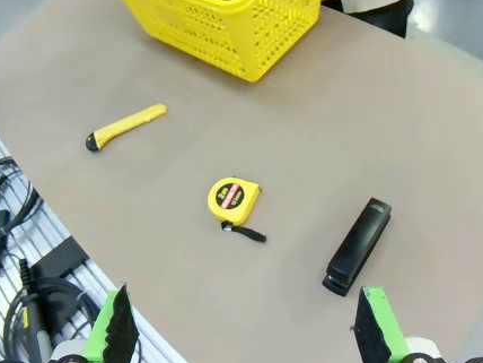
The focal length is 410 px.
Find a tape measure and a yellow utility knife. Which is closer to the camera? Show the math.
Tape measure: at (231, 198), depth ≈ 52.9 cm
Yellow utility knife: at (106, 134), depth ≈ 64.2 cm
Comparison: 52.9 < 64.2
Closer to the camera: tape measure
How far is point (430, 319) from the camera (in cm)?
42.0
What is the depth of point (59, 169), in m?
0.646
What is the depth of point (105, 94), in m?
0.713
